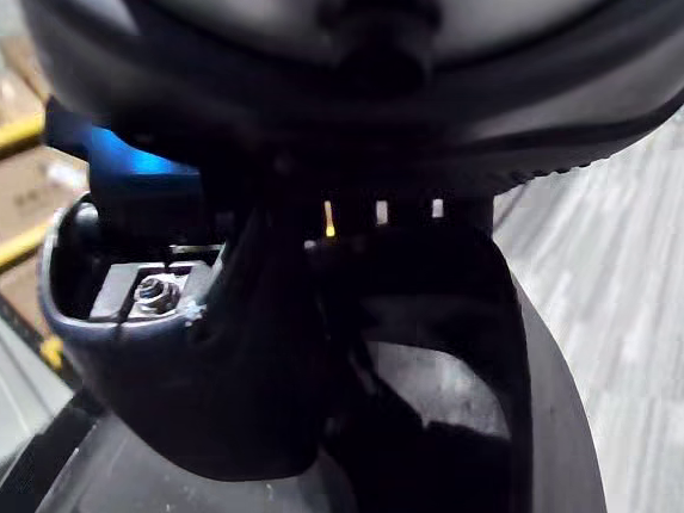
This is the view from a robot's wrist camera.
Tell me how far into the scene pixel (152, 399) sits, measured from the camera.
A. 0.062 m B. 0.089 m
A
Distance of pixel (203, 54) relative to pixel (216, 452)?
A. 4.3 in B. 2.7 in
B
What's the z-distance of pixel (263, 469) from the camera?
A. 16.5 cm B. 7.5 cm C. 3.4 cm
B
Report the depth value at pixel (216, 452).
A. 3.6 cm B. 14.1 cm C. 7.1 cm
C
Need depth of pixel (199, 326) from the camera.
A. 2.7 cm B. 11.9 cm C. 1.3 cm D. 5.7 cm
D
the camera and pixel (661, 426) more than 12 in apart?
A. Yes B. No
A
